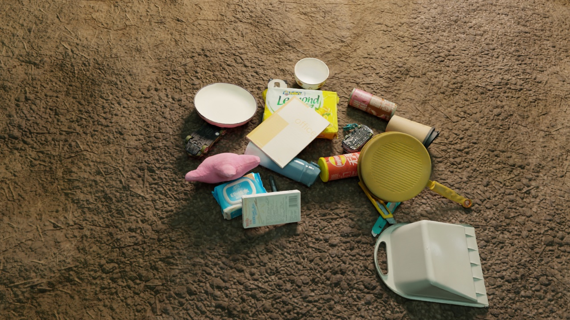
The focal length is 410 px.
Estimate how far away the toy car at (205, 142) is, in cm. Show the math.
Endpoints: (190, 155), (219, 127)
Physical span ≈ 12.1 cm
Span in pixels = sqrt((219 - 190)^2 + (155 - 127)^2) = 40 px
Depth = focal length * physical span / span in pixels = 410 * 12.1 / 40 = 124.0 cm
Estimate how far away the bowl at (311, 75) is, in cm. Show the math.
Endpoints: (294, 72), (329, 72)
Physical span ≈ 11.5 cm
Span in pixels = 329 - 294 = 35 px
Depth = focal length * physical span / span in pixels = 410 * 11.5 / 35 = 134.7 cm
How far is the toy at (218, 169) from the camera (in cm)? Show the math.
Endpoints: (185, 174), (260, 161)
Physical span ≈ 20.7 cm
Span in pixels = sqrt((260 - 185)^2 + (174 - 161)^2) = 76 px
Depth = focal length * physical span / span in pixels = 410 * 20.7 / 76 = 111.7 cm
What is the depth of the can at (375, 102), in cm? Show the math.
Endpoints: (350, 95), (394, 113)
Physical span ≈ 15.2 cm
Span in pixels = sqrt((394 - 350)^2 + (113 - 95)^2) = 48 px
Depth = focal length * physical span / span in pixels = 410 * 15.2 / 48 = 129.8 cm
